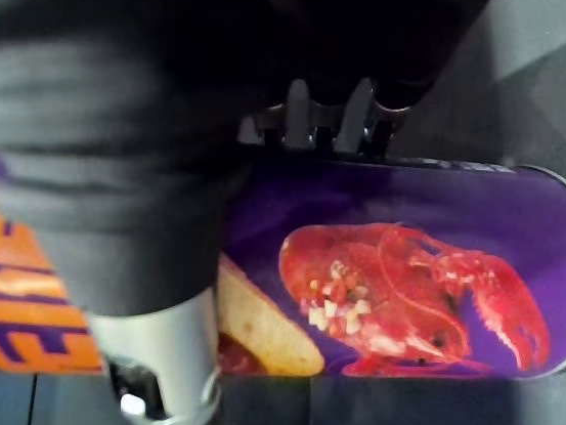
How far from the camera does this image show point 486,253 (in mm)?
91

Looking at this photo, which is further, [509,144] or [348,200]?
[509,144]

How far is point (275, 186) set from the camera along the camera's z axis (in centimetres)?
8.3

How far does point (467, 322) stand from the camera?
3.53 inches

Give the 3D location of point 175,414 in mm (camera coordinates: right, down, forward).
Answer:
(-25, 46, 67)

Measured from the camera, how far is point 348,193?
3.43 inches

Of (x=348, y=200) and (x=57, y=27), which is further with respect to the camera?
(x=348, y=200)

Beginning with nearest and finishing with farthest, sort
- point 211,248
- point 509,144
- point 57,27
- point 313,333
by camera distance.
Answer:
point 57,27
point 211,248
point 313,333
point 509,144

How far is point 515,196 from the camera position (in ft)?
0.316

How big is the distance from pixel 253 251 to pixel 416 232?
4.5cm

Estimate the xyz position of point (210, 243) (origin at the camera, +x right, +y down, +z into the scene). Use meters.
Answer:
(-0.015, 0.006, 0.062)

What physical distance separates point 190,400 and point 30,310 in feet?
0.150

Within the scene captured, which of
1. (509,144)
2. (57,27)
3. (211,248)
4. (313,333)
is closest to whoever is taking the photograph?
(57,27)

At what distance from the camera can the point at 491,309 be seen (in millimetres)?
91

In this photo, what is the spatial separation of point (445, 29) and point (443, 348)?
0.080 m

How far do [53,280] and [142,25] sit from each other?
0.207ft

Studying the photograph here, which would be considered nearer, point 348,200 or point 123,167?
point 123,167

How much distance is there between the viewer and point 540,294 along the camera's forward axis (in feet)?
0.303

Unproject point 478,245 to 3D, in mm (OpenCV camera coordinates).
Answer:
(55, 9, 90)

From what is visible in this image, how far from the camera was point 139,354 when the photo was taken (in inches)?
2.42

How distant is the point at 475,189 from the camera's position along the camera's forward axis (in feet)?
0.309

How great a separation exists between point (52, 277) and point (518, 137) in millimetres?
205

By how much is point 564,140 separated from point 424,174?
101 millimetres
